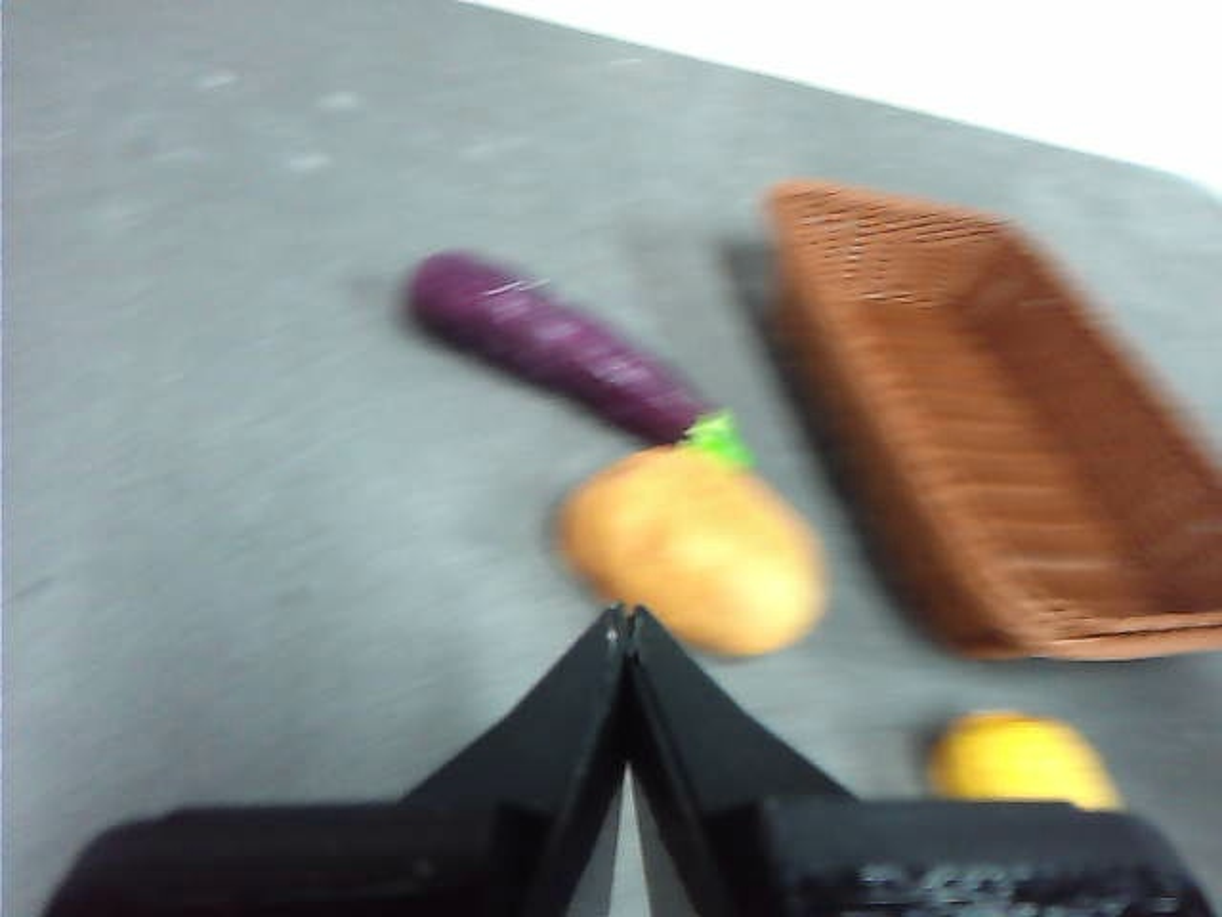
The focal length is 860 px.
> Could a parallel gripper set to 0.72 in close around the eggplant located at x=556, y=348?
no
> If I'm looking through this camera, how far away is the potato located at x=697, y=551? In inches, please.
The potato located at x=697, y=551 sits about 11.1 in away.
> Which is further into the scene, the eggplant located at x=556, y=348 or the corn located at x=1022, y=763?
The eggplant sits farther back.
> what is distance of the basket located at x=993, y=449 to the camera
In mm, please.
Its depth is about 473 mm.
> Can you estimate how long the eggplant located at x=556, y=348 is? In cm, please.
Somewhere around 13.8 cm.
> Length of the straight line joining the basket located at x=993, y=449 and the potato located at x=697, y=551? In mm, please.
~262 mm
